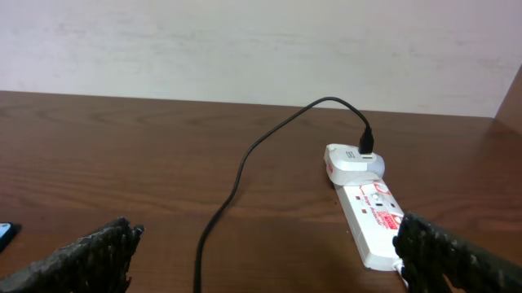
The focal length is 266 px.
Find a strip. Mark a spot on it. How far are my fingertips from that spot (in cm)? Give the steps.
Where the fingertips would meet: at (257, 242), depth ≈ 9.5 cm
Strip: at (371, 212), depth ≈ 30.5 cm
Forward = object depth - fingertip depth = 30.5 - 9.5 = 21.0 cm
Right of the fingertips ≈ 13.1 cm
Down from the fingertips ≈ 4.4 cm
Total distance = √(forward² + right² + down²) = √(21.0² + 13.1² + 4.4²) = 25.1 cm
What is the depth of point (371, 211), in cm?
30.7
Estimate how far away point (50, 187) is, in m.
0.35
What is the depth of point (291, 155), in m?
0.45
